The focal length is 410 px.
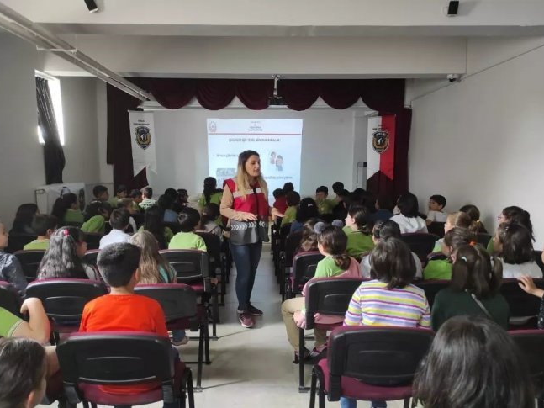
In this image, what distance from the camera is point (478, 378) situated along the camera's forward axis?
0.80 meters

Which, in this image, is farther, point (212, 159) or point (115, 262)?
point (212, 159)

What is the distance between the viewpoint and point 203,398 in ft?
7.79

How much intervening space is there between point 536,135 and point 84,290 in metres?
4.27

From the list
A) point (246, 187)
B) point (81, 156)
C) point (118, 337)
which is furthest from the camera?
point (81, 156)

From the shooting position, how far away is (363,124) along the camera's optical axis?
9.15 meters

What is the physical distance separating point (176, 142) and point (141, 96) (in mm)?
1829

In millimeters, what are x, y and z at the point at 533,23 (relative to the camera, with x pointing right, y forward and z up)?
(2350, 3683, 1625)

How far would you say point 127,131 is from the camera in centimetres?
812

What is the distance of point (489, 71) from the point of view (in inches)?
199

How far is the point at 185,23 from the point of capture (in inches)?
147

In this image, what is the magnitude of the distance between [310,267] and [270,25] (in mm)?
2275

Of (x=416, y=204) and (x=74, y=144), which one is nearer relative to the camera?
(x=416, y=204)

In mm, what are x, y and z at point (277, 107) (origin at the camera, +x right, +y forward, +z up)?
(98, 8072, 1922)

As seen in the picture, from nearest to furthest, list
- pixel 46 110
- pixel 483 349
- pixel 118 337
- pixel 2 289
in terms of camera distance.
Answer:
pixel 483 349 < pixel 118 337 < pixel 2 289 < pixel 46 110

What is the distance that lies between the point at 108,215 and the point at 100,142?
4.32m

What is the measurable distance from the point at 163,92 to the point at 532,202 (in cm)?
597

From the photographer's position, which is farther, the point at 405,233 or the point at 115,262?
the point at 405,233

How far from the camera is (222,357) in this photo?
2900 mm

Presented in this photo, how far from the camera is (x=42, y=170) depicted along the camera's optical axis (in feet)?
18.9

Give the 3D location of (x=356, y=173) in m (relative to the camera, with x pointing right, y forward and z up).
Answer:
(1.89, 9.15, 0.68)

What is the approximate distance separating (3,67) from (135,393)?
464 cm

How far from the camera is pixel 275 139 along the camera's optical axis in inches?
342
